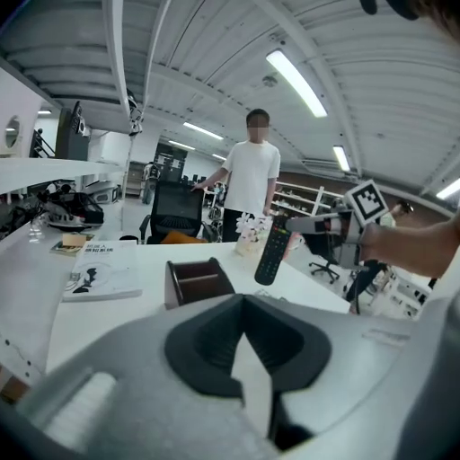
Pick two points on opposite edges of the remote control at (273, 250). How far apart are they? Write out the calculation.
True size ≈ 4.5 cm
Opposite edges: (264, 247), (285, 254)
Size in pixels = √((285 − 264)² + (254 − 247)²) = 22 px
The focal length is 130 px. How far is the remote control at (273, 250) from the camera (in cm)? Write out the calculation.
Depth = focal length × true size / size in pixels = 130 × 4.5 / 22 = 26.6 cm
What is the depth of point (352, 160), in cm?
279.4
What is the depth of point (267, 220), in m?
0.590
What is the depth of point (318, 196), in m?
3.973
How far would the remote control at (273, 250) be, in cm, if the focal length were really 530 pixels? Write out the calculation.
Depth = focal length × true size / size in pixels = 530 × 4.5 / 22 = 108.4 cm
